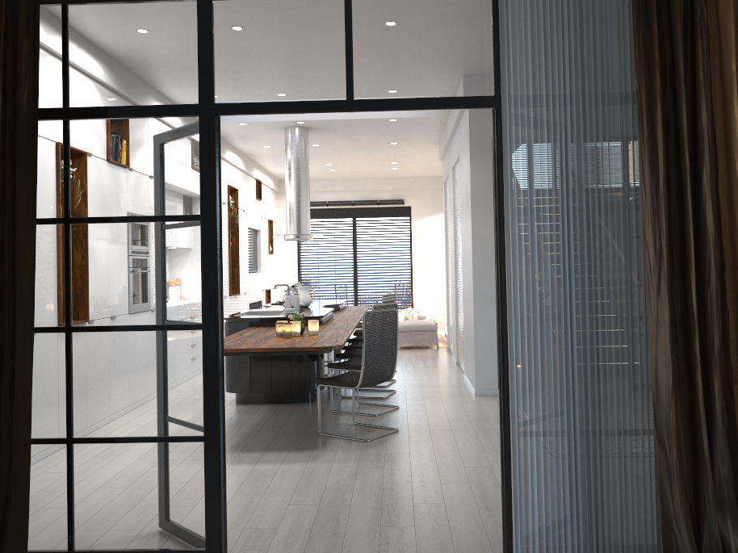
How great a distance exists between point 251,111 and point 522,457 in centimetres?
198

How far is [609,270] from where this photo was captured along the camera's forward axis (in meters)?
3.04

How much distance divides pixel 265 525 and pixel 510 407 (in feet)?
5.27

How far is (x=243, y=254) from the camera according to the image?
40.5 ft

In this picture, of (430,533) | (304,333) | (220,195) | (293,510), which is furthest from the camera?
(304,333)

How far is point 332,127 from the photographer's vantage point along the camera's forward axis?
10.0m

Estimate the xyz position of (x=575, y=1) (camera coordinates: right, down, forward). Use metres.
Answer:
(0.89, -1.19, 3.04)

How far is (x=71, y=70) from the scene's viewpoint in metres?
3.39

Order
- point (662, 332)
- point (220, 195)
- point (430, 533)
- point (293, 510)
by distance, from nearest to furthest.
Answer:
point (662, 332), point (220, 195), point (430, 533), point (293, 510)

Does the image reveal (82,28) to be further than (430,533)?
No

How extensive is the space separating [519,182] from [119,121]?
74.4 inches

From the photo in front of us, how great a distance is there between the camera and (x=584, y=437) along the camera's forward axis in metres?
3.05

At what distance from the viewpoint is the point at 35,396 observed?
3.42 m

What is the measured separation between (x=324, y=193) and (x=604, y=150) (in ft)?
42.9

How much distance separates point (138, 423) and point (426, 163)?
36.1ft

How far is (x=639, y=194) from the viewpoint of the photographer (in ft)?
9.92

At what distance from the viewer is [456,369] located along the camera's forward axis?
9408 mm

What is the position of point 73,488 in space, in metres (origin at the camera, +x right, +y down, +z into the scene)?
(-1.39, 1.00, 3.42)

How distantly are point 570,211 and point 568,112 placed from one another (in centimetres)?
43

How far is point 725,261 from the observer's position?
2.98 metres

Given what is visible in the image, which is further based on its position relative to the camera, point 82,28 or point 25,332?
point 82,28

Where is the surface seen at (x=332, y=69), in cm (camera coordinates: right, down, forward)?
(-17, -97, 334)

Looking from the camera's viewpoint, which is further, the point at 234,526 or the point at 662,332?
the point at 234,526
